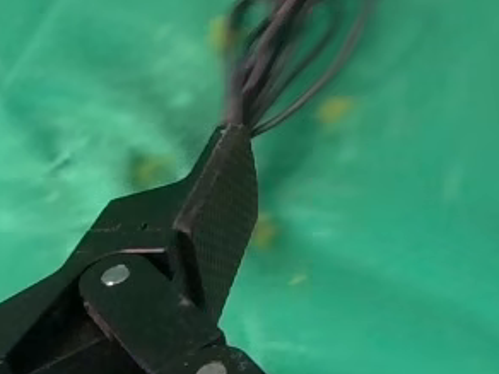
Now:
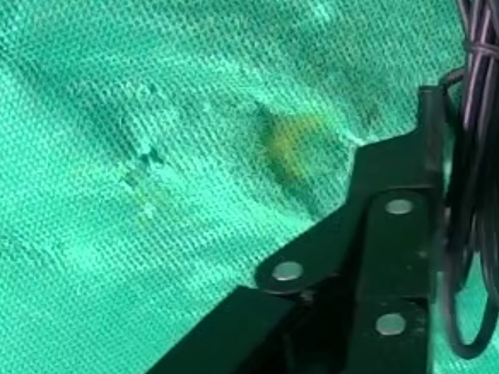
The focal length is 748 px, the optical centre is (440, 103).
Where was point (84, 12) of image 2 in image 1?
[51, 75]
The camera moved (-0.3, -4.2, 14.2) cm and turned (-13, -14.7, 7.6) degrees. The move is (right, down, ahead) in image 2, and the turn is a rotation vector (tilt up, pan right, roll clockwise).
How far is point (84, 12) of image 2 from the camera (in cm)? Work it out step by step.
Same point in image 1: (51, 75)
Lens distortion: small
Corrected for the turn = (51, 75) rotated by (13, 14.7, -7.6) degrees = (253, -52)
Disparity in x = 253 - 84 = 169 px
Pixels from centre = 253 - 440 = -187 px
Depth = (focal length * move right - pixels from centre * move ahead) / disparity = (748 * (-0.3) - (-187) * 14.2) / 169 = (-224.4 - (-2655.4)) / 169 = 2431 / 169 = 14.4 cm
